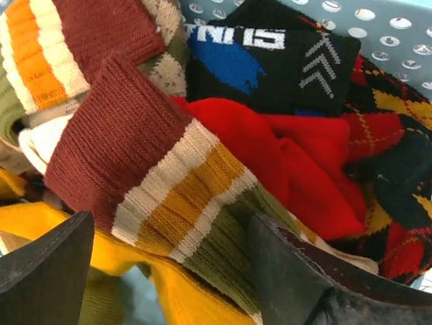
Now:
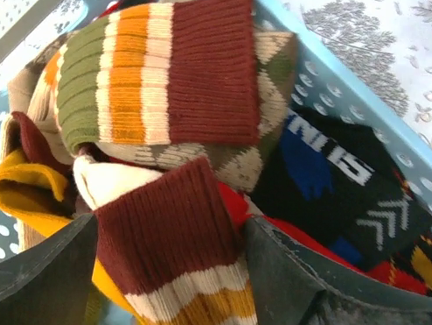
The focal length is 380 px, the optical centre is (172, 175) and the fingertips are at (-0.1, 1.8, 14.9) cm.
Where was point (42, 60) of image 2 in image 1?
out of view
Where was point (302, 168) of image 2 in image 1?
[228, 68]
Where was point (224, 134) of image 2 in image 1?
[131, 53]
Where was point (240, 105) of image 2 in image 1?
[134, 23]
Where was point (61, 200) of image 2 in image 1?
[23, 193]
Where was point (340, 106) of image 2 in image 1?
out of view
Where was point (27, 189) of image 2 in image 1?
out of view
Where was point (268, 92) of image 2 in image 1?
[155, 5]
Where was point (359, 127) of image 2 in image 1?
out of view
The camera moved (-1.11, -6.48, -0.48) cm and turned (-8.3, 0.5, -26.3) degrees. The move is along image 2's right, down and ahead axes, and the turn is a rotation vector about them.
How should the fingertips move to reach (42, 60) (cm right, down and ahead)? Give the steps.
Same point in image 1: out of view, so can't triangulate
Depth by eye ≈ 23.3 cm
Right of the camera = (x - centre x) × depth / focal length = (42 - 172) × 23.3 / 380 = -8.0 cm
Down from the camera = (y - centre y) × depth / focal length = (60 - 175) × 23.3 / 380 = -7.1 cm
From the fingertips = (right, down, depth) - fingertips = (-8.0, -7.1, 23.3) - (-0.1, 1.8, 14.9) = (-7.9, -8.9, 8.4) cm
If I closed now, would that point be between the fingertips? no
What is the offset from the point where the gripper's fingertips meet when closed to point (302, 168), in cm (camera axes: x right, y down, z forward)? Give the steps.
Same point in image 1: (228, 68)
Lens distortion: small
Without the rotation = (228, 68) rotated by (8.3, -0.5, 26.3) degrees = (284, 46)
Disparity in y = 46 - 168 = -122 px
Pixels from centre = 46 - 175 = -129 px
Depth = (focal length × move down - pixels from centre × move ahead) / disparity = (380 × (-6.48) - (-129) × (-0.48)) / (-122) = (-2462.4 - 61.92) / (-122) = -2524.32 / (-122) = 20.7 cm
Right of the camera = (x - centre x) × depth / focal length = (302 - 172) × 20.7 / 380 = 7.1 cm
Down from the camera = (y - centre y) × depth / focal length = (168 - 175) × 20.7 / 380 = -0.4 cm
From the fingertips = (right, down, depth) - fingertips = (7.1, -0.4, 20.7) - (-0.1, 1.8, 14.9) = (7.2, -2.2, 5.8) cm
If I closed now, would that point be between the fingertips? no
